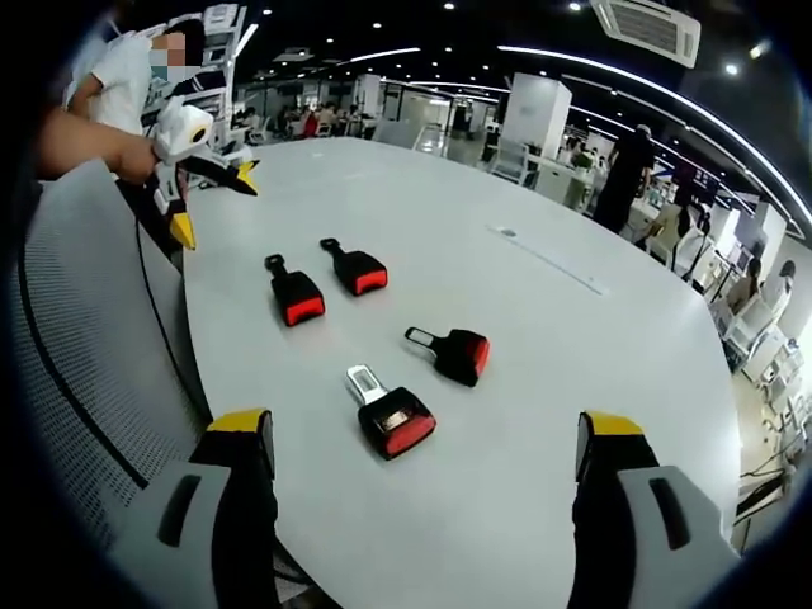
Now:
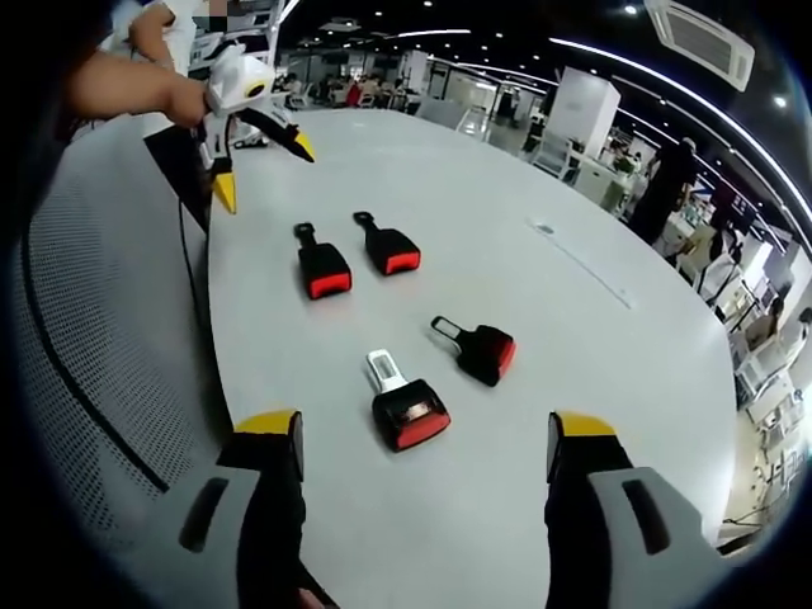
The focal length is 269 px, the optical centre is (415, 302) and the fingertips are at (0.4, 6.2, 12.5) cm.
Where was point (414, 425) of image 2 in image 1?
[401, 431]
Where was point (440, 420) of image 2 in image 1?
[426, 423]
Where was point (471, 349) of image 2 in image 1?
[446, 353]
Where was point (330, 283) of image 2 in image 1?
[304, 308]
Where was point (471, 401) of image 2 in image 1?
[453, 403]
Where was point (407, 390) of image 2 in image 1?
[390, 398]
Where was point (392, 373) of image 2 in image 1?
[373, 385]
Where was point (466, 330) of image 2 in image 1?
[439, 336]
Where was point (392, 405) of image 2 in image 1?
[377, 414]
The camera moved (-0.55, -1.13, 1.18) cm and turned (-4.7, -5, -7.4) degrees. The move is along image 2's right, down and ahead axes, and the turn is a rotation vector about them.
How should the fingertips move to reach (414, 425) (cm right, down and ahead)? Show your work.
Match in image 1: (401, 431)
Lens distortion: small
Without the rotation = (401, 431) rotated by (4.7, 5, 7.4) degrees = (410, 403)
Parallax in y = 403 - 425 = -22 px
Pixels from centre = 403 - 302 = 101 px
Depth = (focal length * move down - pixels from centre * move ahead) / parallax = (269 * (-1.13) - 101 * 1.18) / (-22) = (-303.97 - 119.18) / (-22) = -423.15 / (-22) = 19.2 cm
Right of the camera ~ -0.1 cm
Down from the camera ~ 9.5 cm
From the fingertips = (right, down, depth) - fingertips = (-0.1, 9.5, 19.2) - (0.4, 6.2, 12.5) = (-0.5, 3.3, 6.7) cm
Between the fingers? no
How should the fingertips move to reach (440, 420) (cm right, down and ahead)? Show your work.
Match in image 1: (426, 423)
Lens distortion: small
Without the rotation = (426, 423) rotated by (4.7, 5, 7.4) degrees = (435, 400)
Parallax in y = 400 - 420 = -20 px
Pixels from centre = 400 - 302 = 98 px
Depth = (focal length * move down - pixels from centre * move ahead) / parallax = (269 * (-1.13) - 98 * 1.18) / (-20) = (-303.97 - 115.64) / (-20) = -419.61 / (-20) = 21.0 cm
Right of the camera ~ 2.1 cm
Down from the camera ~ 9.9 cm
From the fingertips = (right, down, depth) - fingertips = (2.1, 9.9, 21.0) - (0.4, 6.2, 12.5) = (1.7, 3.7, 8.5) cm
Between the fingers? no
